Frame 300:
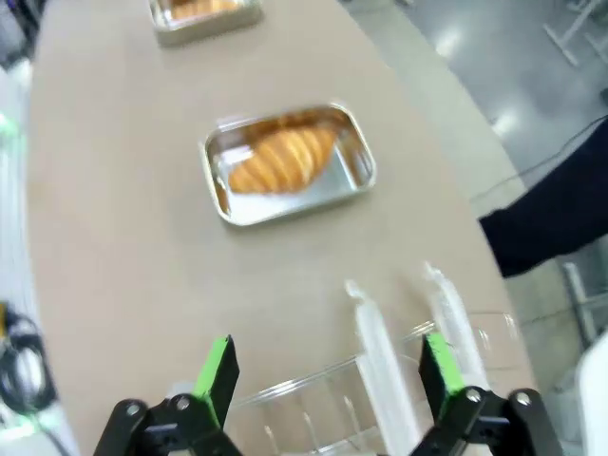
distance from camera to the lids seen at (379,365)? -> 33.9 cm.
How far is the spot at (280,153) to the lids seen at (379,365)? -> 26.1 cm.
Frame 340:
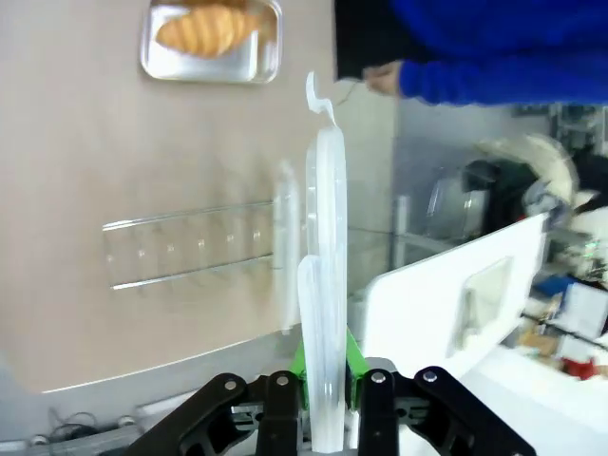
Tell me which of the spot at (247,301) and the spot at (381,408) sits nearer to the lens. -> The spot at (381,408).
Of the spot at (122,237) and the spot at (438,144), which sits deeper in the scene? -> The spot at (438,144).
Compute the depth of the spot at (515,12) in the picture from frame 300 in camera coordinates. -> 205.3 cm.
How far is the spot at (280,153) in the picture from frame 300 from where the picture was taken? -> 39.5 cm.
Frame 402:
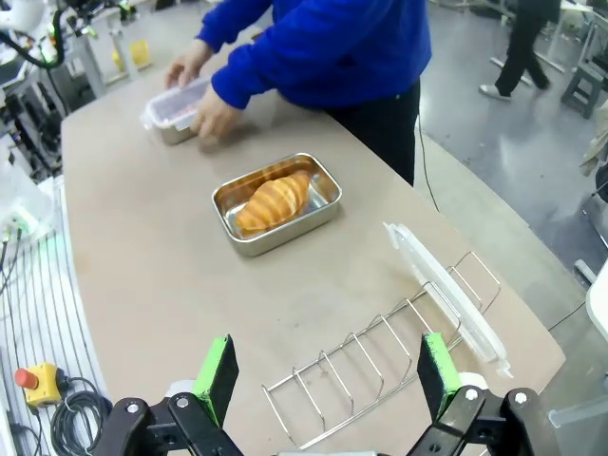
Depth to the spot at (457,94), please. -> 227.3 cm.
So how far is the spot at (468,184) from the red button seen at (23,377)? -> 200.8 cm.
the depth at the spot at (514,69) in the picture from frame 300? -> 179.7 cm.
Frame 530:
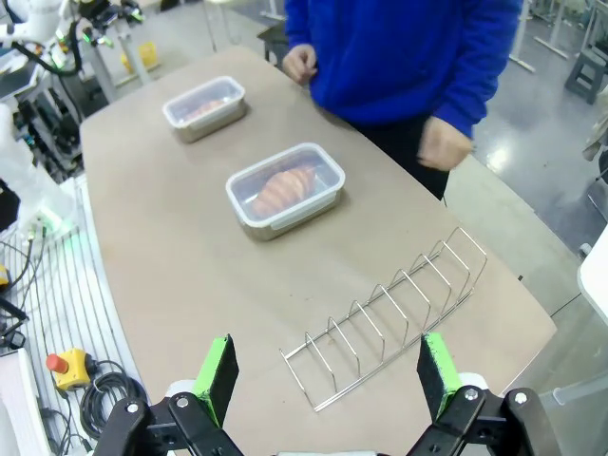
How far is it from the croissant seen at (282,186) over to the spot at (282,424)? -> 39.2 cm.
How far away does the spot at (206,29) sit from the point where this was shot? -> 306.8 cm.
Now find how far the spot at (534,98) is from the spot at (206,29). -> 317.6 cm.
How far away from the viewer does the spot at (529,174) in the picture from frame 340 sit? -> 166.4 cm.
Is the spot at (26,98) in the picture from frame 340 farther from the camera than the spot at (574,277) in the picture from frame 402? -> No.
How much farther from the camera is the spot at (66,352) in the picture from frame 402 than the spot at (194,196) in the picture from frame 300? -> 15.9 cm.
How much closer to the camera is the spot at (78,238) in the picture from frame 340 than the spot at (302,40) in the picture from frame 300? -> 11.7 cm.
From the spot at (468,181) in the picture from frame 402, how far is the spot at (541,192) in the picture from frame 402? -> 49.1 cm.
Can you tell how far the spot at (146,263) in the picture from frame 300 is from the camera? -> 38.0 cm.
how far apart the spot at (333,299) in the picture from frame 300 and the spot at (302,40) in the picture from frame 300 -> 41.4 cm.
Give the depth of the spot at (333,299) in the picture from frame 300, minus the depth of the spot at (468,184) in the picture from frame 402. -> -135.6 cm.
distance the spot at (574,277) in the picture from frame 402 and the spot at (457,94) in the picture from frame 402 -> 158.3 cm.
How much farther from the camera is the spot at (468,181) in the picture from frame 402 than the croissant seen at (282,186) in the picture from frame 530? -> 115.0 cm.
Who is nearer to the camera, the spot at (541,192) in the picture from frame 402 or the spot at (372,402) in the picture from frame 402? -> The spot at (372,402) in the picture from frame 402.
